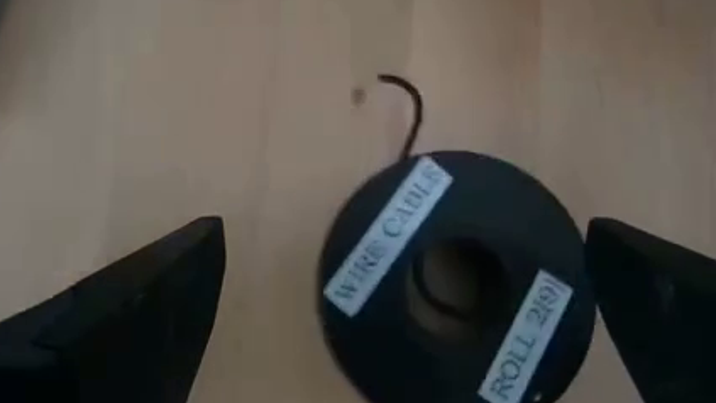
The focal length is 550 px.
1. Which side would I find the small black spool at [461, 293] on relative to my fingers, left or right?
right
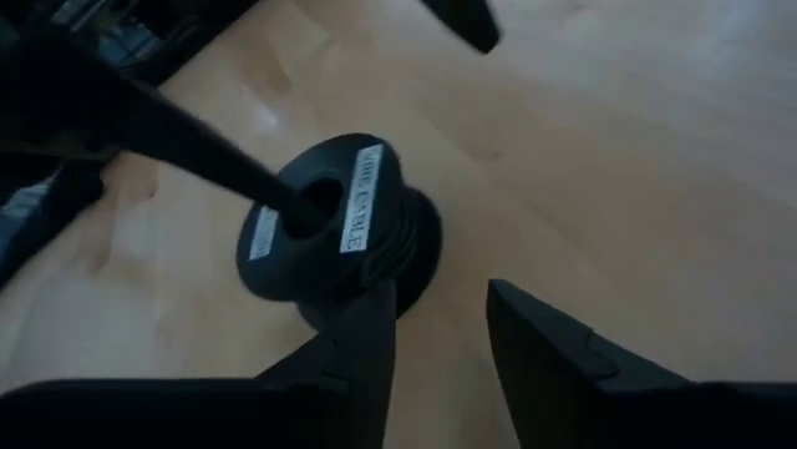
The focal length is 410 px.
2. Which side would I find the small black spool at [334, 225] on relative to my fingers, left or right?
left
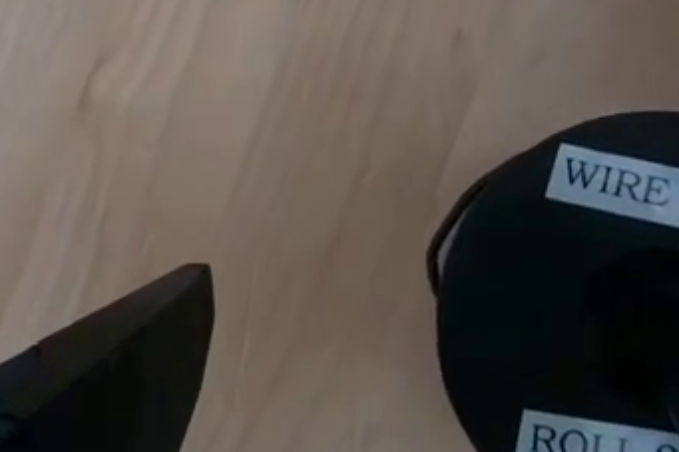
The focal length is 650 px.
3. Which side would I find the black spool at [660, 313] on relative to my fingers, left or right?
right
